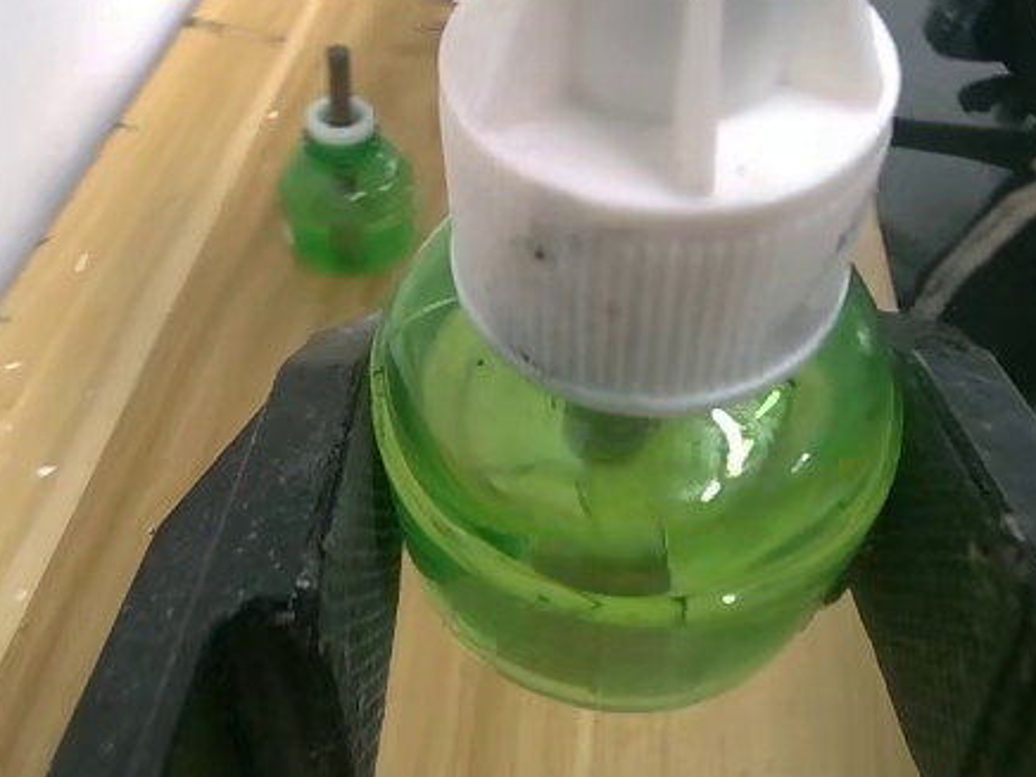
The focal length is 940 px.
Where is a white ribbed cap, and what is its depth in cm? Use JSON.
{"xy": [647, 245], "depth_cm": 5.5}
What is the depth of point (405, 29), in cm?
41.0
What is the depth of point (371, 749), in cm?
7.0
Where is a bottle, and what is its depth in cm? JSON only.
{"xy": [637, 393], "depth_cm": 6.1}
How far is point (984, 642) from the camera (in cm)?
6.3
